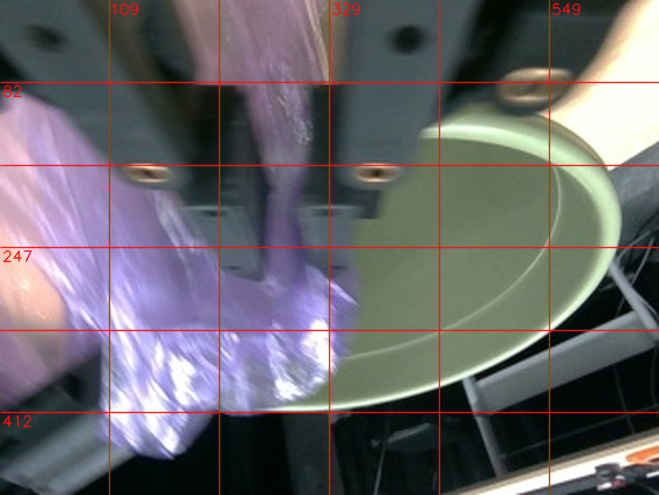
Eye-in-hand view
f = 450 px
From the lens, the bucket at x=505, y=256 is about 9.9 inches away.
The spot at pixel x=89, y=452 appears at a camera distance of 4.3 inches.
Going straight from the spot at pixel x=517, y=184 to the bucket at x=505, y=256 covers 1.7 inches.
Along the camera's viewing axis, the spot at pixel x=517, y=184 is 9.0 inches out.
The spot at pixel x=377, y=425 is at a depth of 78.9 inches.
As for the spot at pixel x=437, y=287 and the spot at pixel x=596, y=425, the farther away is the spot at pixel x=596, y=425.
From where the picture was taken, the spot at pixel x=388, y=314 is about 11.5 inches away.
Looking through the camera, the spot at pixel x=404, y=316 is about 11.4 inches away.
